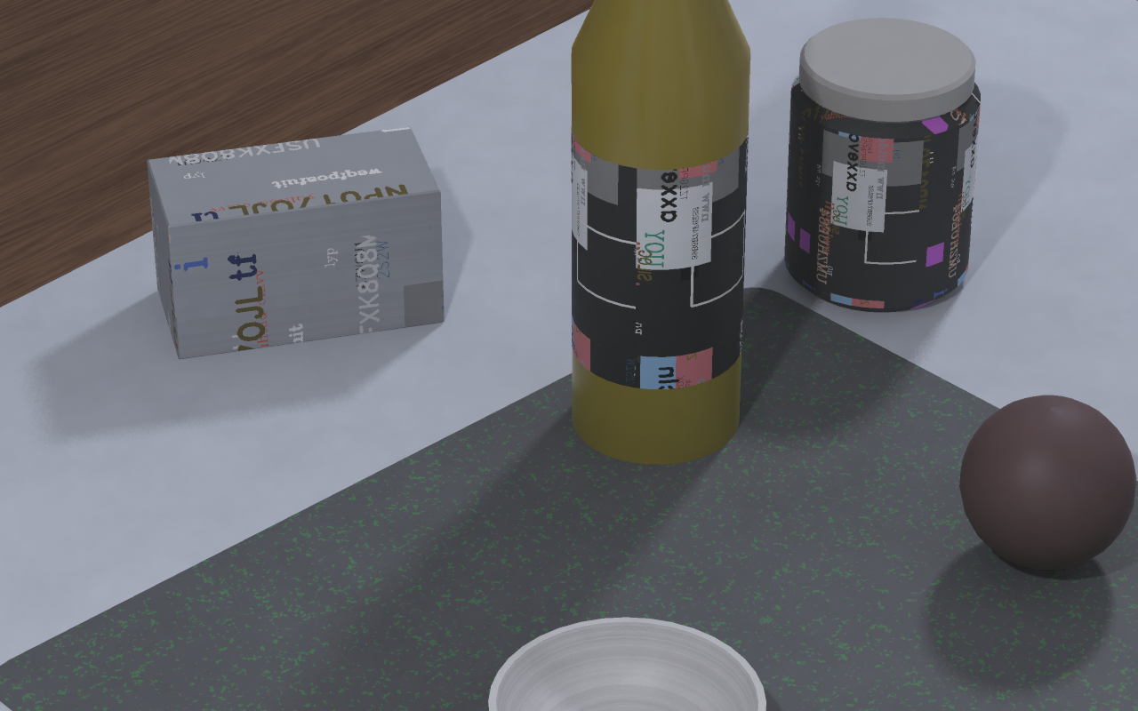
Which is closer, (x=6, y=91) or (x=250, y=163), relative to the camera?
(x=250, y=163)

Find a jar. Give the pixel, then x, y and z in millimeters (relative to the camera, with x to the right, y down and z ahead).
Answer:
[881, 164], at (144, -88, 1493)

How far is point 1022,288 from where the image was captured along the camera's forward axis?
156.1 cm

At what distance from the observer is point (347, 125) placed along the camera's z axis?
3050 mm

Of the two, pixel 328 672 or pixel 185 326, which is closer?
pixel 328 672

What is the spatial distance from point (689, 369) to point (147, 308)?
291mm

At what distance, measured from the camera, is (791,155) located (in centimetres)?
153.1

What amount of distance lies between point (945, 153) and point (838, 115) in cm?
5.3

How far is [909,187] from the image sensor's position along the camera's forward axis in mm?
1500

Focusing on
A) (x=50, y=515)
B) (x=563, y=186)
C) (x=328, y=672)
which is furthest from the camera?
(x=563, y=186)

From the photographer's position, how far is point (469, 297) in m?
1.555

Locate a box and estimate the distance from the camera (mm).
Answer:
(296, 242), 1491 mm

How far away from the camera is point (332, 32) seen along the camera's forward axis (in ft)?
10.543

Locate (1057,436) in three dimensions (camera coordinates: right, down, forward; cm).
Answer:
(20.1, 3.3, 132.7)

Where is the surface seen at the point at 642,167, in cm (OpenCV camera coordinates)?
(3.1, -7.9, 135.4)

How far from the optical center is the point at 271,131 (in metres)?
3.040

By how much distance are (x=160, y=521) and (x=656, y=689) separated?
248mm

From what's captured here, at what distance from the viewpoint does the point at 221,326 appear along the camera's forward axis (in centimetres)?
150.5

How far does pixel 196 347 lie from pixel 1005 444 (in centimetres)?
39.7
